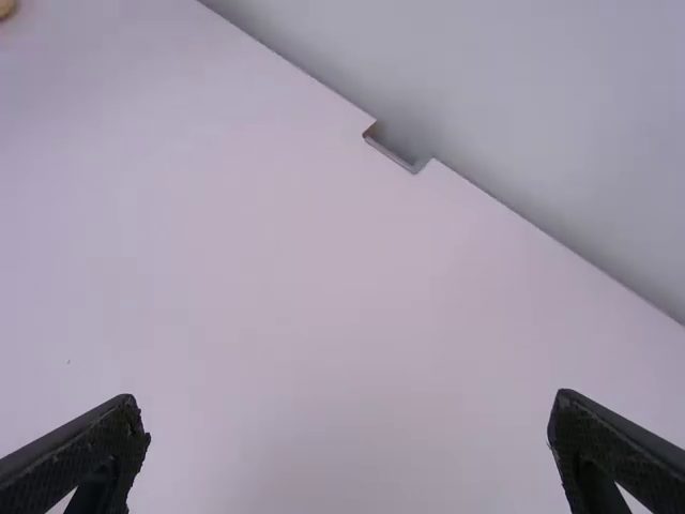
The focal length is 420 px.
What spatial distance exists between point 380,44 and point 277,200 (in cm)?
17.4

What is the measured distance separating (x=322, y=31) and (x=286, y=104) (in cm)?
8.5

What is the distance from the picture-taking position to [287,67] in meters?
0.418

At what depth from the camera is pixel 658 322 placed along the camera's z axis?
1.133 ft

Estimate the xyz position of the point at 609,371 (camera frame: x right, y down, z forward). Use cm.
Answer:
(20.3, 8.3, 31.8)

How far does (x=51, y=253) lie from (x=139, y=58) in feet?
0.691

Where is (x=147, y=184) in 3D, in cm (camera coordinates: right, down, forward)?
(-15.6, -6.1, 33.1)

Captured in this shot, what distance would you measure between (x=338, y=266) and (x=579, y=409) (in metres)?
0.247

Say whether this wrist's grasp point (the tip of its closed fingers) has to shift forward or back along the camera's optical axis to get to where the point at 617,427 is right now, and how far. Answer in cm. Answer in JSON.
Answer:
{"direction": "back", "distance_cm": 2.2}

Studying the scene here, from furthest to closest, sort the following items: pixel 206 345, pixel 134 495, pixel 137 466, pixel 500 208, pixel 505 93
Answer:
pixel 500 208 > pixel 505 93 > pixel 206 345 > pixel 134 495 > pixel 137 466

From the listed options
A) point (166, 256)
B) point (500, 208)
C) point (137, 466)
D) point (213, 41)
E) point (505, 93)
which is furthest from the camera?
point (213, 41)

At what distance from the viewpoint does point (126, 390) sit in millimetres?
261

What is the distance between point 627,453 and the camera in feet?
0.226

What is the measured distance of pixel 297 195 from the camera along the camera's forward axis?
34.8 cm

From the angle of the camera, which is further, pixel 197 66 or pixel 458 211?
pixel 197 66

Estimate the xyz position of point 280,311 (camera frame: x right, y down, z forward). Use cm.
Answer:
(-4.5, 3.5, 30.0)

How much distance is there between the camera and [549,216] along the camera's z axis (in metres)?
0.384

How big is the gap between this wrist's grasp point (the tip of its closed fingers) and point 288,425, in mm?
188

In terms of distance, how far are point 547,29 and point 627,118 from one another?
84mm

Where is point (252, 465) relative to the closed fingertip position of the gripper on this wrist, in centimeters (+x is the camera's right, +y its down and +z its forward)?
(-5.6, 8.8, 15.7)

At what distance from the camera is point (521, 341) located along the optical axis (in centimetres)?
31.9

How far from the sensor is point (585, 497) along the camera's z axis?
0.081 meters

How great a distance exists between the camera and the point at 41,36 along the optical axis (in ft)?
1.265

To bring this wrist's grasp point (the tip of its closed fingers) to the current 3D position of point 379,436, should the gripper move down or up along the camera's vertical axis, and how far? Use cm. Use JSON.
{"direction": "down", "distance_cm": 7.8}

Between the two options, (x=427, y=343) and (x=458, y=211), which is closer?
(x=427, y=343)

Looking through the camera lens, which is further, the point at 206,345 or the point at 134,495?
the point at 206,345

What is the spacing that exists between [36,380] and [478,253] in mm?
326
